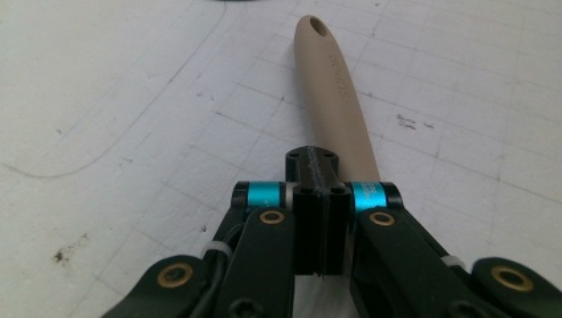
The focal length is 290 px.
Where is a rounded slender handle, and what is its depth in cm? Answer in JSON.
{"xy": [330, 96], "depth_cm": 10.6}
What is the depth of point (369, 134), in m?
0.12
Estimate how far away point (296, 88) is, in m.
0.14
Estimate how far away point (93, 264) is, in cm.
10.2
